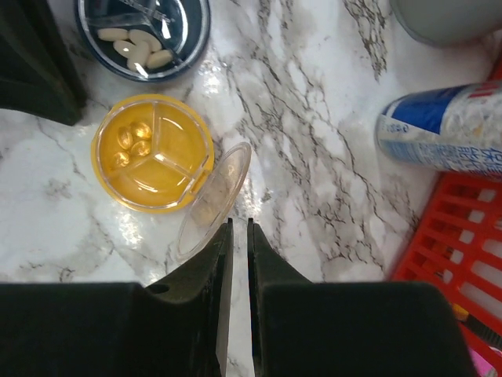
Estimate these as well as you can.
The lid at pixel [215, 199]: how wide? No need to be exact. approximately 25 mm
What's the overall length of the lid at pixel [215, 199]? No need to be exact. approximately 97 mm
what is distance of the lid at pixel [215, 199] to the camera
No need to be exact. approximately 219 mm
